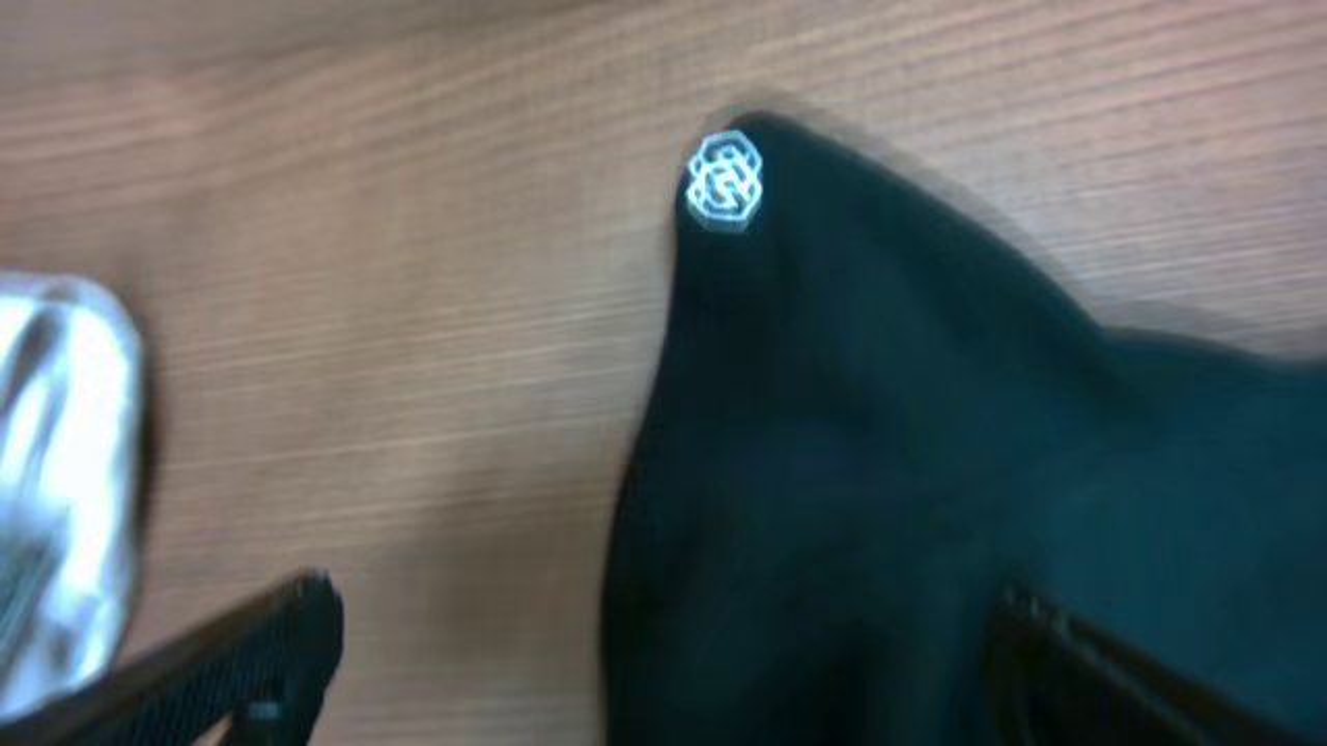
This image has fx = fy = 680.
Suppose the planner flips the frame vertically. Which side, right or left, holds the black garment @ <919, 446>? Answer in JSON. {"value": "right"}
Would cropping away the right half of the photo leave the part of the black garment @ <919, 446> in it? Answer in JSON. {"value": "no"}
